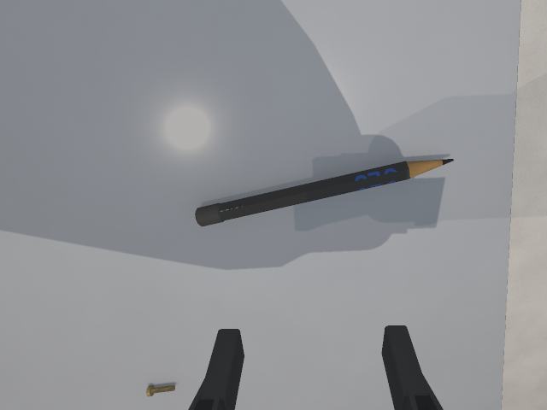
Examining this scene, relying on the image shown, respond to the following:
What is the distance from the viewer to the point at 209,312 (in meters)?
0.23

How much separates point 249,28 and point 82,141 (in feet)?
0.33

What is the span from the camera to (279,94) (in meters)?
0.16

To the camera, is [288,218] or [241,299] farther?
[241,299]

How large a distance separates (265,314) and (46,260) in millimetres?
137

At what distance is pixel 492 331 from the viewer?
8.86 inches

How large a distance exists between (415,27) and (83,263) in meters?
0.22

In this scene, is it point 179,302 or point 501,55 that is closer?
point 501,55

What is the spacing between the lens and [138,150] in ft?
0.58

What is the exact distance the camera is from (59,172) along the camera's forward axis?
18.5 cm

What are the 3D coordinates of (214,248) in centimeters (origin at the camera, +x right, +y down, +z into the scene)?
(-3.5, 2.7, 20.3)

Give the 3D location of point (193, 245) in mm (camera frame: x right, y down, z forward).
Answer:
(-47, 24, 203)

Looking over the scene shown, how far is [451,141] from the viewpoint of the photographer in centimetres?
16.4

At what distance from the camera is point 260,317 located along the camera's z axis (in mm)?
227

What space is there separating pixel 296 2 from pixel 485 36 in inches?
3.42

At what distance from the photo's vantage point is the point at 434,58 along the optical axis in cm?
14.7

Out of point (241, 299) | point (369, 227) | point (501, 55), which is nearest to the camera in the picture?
point (501, 55)
